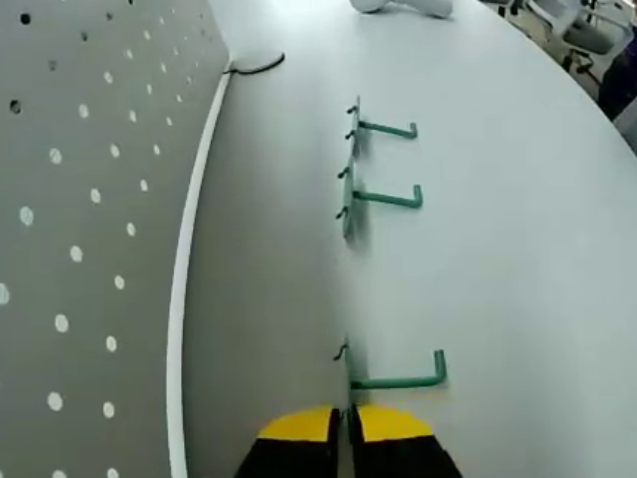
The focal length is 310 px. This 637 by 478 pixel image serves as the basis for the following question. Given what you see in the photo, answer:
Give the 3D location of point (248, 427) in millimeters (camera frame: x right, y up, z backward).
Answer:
(-33, -84, -120)

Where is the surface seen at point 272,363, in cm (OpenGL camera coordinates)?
(-2.2, -5.6, -13.4)

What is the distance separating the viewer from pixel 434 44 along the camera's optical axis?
0.838 feet

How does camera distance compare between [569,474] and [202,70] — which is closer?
[569,474]

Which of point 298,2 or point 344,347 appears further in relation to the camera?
point 298,2

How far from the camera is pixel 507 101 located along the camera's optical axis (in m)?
0.20

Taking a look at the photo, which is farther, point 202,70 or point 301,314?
point 202,70

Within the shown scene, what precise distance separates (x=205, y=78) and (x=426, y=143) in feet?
0.60

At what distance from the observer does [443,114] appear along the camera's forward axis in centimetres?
19.7

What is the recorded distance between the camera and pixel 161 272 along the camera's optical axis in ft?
0.47

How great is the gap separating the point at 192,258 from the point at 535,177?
21.5 centimetres

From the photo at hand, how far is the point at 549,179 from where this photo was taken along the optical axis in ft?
0.52

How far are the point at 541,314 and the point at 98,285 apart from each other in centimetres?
19.6

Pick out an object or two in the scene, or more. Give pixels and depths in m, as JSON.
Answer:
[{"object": "white table", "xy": [544, 270], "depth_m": 0.130}]

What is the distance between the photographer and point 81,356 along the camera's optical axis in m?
0.08

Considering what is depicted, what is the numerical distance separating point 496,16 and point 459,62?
0.20 meters

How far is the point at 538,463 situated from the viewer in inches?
3.34

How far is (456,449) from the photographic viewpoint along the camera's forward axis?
0.10 meters
